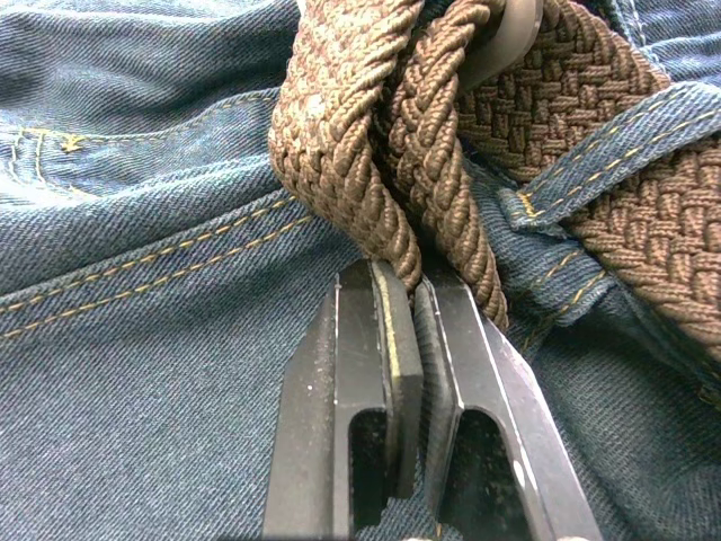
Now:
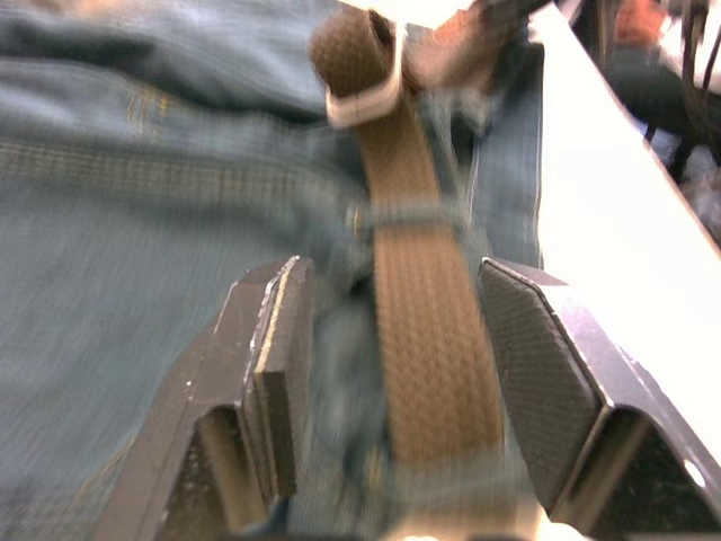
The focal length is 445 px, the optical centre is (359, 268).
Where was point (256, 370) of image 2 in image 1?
on the gripper
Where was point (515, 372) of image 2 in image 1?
on the gripper
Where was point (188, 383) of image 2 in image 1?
on the gripper
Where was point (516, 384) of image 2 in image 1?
on the gripper
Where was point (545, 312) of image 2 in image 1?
on the gripper
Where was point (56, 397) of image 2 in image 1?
out of view
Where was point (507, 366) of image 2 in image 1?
on the gripper
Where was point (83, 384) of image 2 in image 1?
out of view
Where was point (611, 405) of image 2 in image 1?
on the gripper
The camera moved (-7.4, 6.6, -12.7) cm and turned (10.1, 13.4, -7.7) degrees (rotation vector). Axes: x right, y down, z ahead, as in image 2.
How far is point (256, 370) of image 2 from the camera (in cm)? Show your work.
Same point in image 1: it moves with the camera, so can't triangulate
Depth by eye ≈ 6.2 cm
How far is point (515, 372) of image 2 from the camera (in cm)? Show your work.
Same point in image 1: it moves with the camera, so can't triangulate
Depth by eye ≈ 8.2 cm
